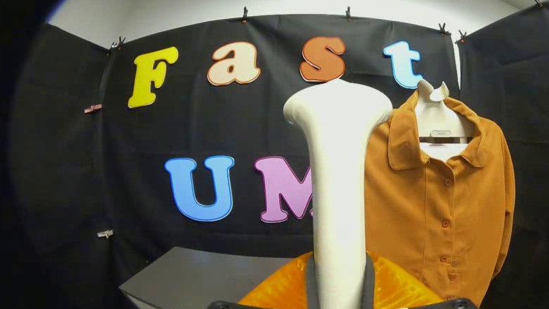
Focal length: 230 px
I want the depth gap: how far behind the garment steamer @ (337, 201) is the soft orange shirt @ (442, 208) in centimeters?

22.0 centimetres.

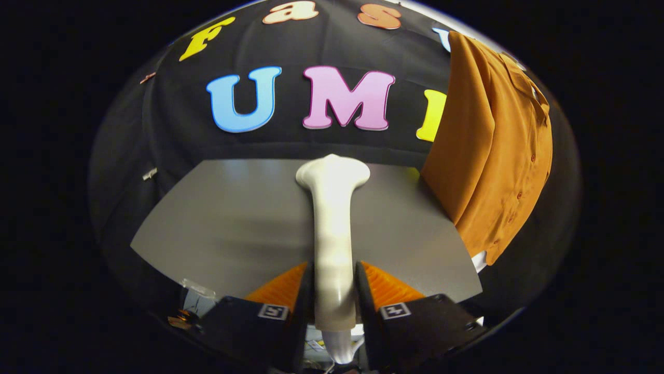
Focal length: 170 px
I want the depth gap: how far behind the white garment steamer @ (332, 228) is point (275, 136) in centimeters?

42.6 centimetres.

